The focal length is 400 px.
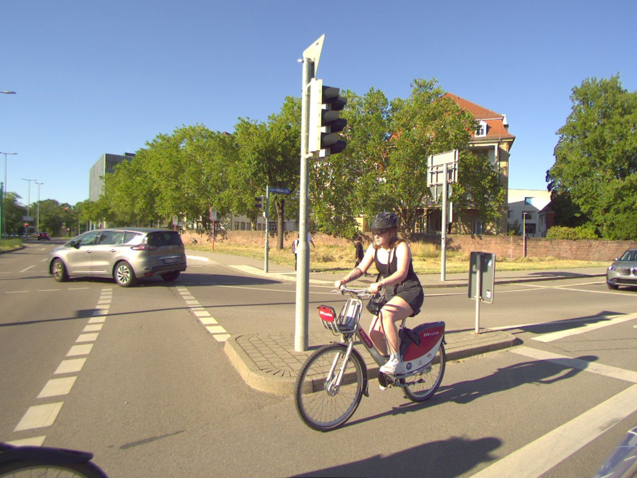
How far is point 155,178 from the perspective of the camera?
57818 millimetres

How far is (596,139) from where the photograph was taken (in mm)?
47556

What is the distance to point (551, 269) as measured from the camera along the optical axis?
22736mm

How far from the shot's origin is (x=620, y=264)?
14584mm

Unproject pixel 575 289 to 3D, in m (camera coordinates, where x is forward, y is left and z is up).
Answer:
(14.02, -9.15, -1.73)

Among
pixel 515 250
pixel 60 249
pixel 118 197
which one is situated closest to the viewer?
pixel 60 249

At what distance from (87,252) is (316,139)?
1006 centimetres

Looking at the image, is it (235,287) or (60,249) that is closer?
(235,287)

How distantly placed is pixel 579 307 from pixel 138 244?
38.5ft

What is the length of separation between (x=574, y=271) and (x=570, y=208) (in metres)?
50.7

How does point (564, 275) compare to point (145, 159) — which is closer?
point (564, 275)

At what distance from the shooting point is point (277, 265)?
62.1 ft

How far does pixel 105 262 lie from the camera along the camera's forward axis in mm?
11524

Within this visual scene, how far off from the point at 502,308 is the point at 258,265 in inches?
458

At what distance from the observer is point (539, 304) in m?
10.1

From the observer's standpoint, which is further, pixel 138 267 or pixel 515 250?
pixel 515 250

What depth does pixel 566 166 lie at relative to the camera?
64.2 m

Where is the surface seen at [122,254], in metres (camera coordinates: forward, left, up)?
(11.29, 5.58, -0.42)

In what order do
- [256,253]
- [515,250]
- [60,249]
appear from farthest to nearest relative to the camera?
[515,250], [256,253], [60,249]

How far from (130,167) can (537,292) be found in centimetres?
6417

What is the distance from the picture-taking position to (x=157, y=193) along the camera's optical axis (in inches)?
2484

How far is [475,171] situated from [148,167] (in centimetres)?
4960

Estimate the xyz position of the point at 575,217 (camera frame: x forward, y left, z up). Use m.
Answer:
(68.79, -45.12, 3.64)
